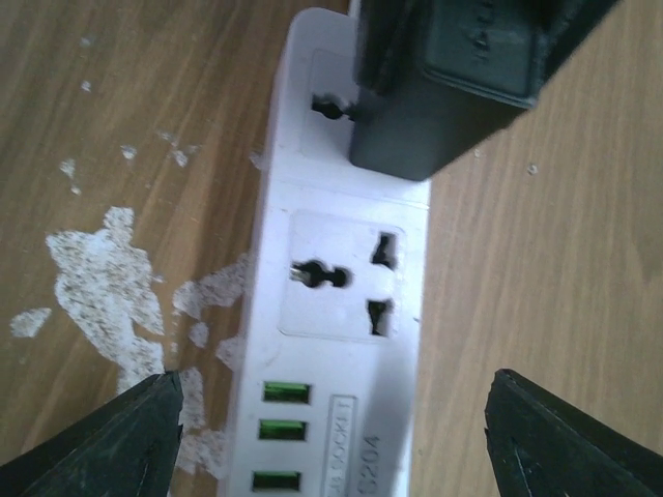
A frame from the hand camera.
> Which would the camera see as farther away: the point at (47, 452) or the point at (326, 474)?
The point at (326, 474).
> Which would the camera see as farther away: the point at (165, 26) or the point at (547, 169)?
The point at (547, 169).
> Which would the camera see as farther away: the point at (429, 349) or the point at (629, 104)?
The point at (629, 104).
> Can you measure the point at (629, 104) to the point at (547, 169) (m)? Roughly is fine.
About 0.07 m.
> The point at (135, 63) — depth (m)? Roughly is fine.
About 0.13 m.
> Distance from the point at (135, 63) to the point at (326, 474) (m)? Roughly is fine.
About 0.14 m.
